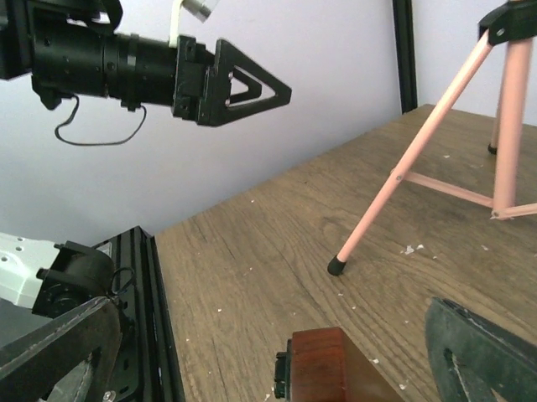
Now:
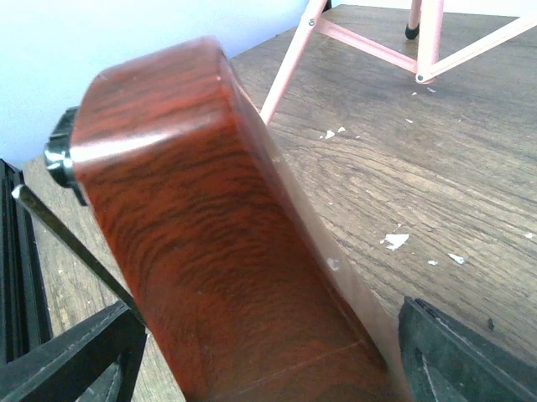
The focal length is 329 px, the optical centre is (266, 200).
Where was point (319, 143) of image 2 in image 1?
[399, 258]
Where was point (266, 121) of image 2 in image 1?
[355, 242]
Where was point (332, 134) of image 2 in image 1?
[412, 250]
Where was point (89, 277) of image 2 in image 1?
[209, 350]
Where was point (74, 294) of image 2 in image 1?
[198, 363]
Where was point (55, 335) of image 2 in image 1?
[186, 397]
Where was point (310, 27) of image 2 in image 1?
[397, 181]
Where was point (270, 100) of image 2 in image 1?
[360, 227]
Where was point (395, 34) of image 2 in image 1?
[478, 146]
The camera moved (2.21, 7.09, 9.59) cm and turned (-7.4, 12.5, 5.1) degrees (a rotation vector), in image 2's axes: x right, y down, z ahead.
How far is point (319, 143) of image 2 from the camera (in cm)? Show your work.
In image 1: (399, 258)
Lens distortion: small
Without the rotation = (399, 258) rotated by (7.4, -12.5, -5.1) degrees = (322, 205)
Parallax in y = 205 - 143 = 62 px
Pixels from centre = 205 - 200 = 5 px
Depth = (focal length × move down - pixels from centre × move ahead) / parallax = (329 × 7.09 - 5 × 9.59) / 62 = (2332.61 - 47.95) / 62 = 2284.66 / 62 = 36.8 cm
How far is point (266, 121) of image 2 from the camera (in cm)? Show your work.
In image 1: (355, 242)
Lens distortion: small
Without the rotation = (355, 242) rotated by (7.4, -12.5, -5.1) degrees = (282, 194)
Parallax in y = 194 - 121 = 73 px
Pixels from centre = 194 - 200 = -6 px
Depth = (focal length × move down - pixels from centre × move ahead) / parallax = (329 × 7.09 - (-6) × 9.59) / 73 = (2332.61 - (-57.54)) / 73 = 2390.15 / 73 = 32.7 cm
